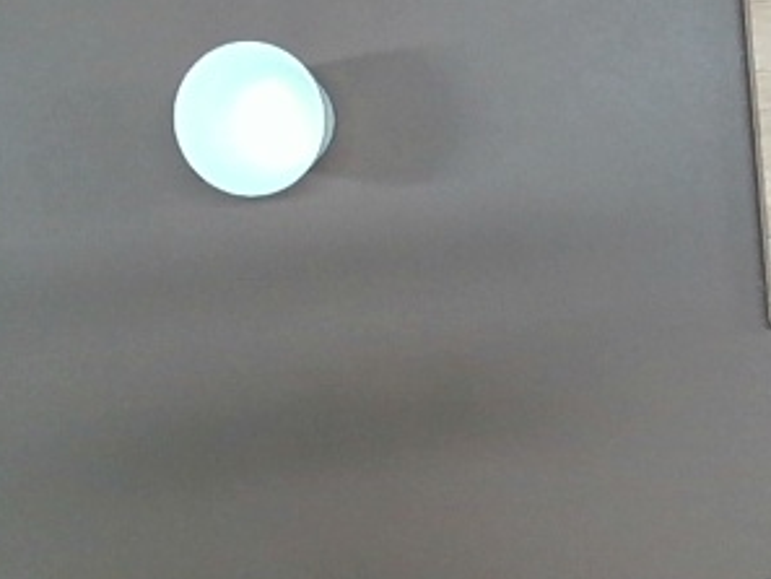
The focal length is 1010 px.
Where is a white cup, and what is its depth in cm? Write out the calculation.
Position in the image: (253, 112)
Opposite edges: (195, 63), (306, 173)
Span in the image = sqrt((306 - 195)**2 + (173 - 63)**2) = 156 px
Physical span ~ 7.7 cm
Distance = focal length * physical span / span in the image = 1010 * 7.7 / 156 = 49.9 cm
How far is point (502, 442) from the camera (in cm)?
59.3
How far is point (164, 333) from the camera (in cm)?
59.3
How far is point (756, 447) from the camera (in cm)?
58.8
